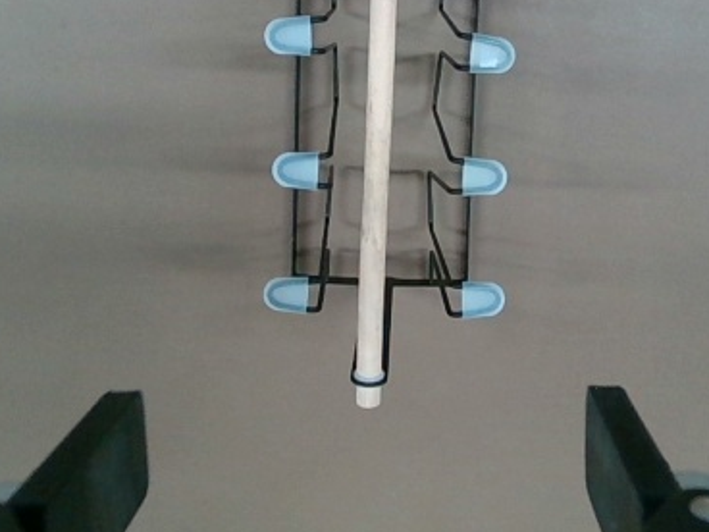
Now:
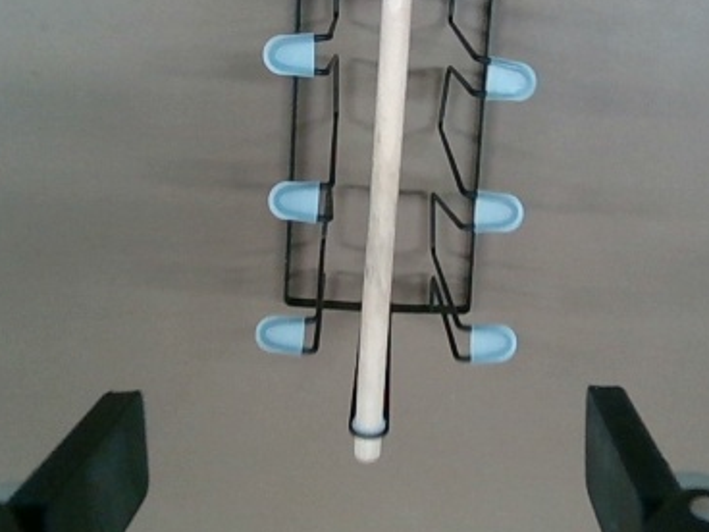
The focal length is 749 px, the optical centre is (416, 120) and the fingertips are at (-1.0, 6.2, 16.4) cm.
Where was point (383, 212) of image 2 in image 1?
[376, 175]
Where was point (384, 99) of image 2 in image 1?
[374, 71]
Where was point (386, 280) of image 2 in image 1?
[381, 239]
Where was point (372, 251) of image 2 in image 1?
[368, 211]
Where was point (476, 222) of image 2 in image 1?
[464, 186]
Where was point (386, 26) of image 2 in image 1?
[374, 4]
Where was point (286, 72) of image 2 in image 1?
[285, 51]
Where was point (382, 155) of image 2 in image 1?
[374, 123]
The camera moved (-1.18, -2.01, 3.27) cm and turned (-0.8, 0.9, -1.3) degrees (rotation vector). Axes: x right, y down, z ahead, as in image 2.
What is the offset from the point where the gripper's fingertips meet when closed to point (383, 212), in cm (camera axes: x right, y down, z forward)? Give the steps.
In image 1: (376, 175)
Lens distortion: small
Corrected for the turn = (376, 175) rotated by (0.8, -0.9, 1.3) degrees = (363, 163)
Parallax in y = 163 − 212 = -49 px
Pixels from centre = 163 − 120 = 43 px
Depth = (focal length × move down − pixels from centre × move ahead) ÷ parallax = (749 × (-2.01) − 43 × 3.27) ÷ (-49) = (-1505.49 − 140.61) ÷ (-49) = -1646.1 ÷ (-49) = 33.6 cm
Right of the camera = (x − centre x) × depth ÷ focal length = (383 − 416) × 33.6 ÷ 749 = -1.5 cm
Down from the camera = (y − centre y) × depth ÷ focal length = (212 − 120) × 33.6 ÷ 749 = 4.1 cm
Offset = (right, down, depth) − fingertips = (-1.5, 4.1, 33.6) − (-1.0, 6.2, 16.4) = (-0.5, -2.1, 17.2) cm
Between the fingers? no
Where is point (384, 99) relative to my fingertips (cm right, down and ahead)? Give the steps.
In image 1: (374, 71)
Lens distortion: small
Corrected for the turn = (374, 71) rotated by (0.8, -0.9, 1.3) degrees = (363, 59)
Parallax in y = 59 − 99 = -40 px
Pixels from centre = 59 − 120 = -61 px
Depth = (focal length × move down − pixels from centre × move ahead) ÷ parallax = (749 × (-2.01) − (-61) × 3.27) ÷ (-40) = (-1505.49 − (-199.47)) ÷ (-40) = -1306.02 ÷ (-40) = 32.7 cm
Right of the camera = (x − centre x) × depth ÷ focal length = (384 − 416) × 32.7 ÷ 749 = -1.4 cm
Down from the camera = (y − centre y) × depth ÷ focal length = (99 − 120) × 32.7 ÷ 749 = -0.9 cm
Offset = (right, down, depth) − fingertips = (-1.4, -0.9, 32.7) − (-1.0, 6.2, 16.4) = (-0.4, -7.1, 16.3) cm
Between the fingers? no
